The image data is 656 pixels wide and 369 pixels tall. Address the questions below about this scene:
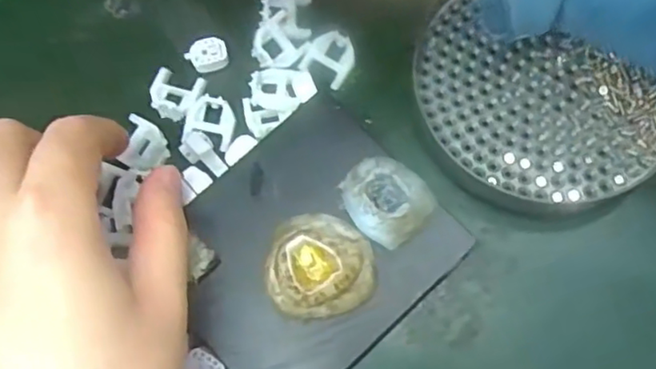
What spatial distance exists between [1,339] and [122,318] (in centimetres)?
3.2

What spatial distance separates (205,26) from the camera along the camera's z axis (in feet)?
0.993

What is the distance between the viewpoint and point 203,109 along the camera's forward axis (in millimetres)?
286

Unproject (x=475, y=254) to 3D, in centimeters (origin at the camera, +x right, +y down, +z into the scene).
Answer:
(6.3, 3.0, 26.9)

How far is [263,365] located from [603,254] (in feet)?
0.520

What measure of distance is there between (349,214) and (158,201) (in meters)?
0.073

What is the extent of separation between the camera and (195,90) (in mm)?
288

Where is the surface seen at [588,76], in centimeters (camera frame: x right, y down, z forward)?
(11.3, -4.7, 27.3)

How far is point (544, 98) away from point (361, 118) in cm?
8.0

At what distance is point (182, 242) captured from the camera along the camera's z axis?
0.225 metres

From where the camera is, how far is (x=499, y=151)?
267 mm

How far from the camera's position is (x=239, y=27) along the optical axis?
303mm

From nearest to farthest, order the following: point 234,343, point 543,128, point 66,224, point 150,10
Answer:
point 66,224 < point 234,343 < point 543,128 < point 150,10

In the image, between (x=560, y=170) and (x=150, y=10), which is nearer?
(x=560, y=170)

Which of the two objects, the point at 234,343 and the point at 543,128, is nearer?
the point at 234,343

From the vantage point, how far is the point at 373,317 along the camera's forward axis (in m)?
0.242

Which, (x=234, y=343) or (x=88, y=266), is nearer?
(x=88, y=266)

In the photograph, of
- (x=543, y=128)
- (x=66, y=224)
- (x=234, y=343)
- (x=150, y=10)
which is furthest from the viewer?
(x=150, y=10)

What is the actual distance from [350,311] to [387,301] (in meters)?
0.015

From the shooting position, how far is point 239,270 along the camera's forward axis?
0.247 meters

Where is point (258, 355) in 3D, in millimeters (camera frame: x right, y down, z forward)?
(-27, 65, 241)

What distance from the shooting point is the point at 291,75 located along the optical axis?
285 mm

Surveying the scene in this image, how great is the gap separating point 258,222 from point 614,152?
15.1cm
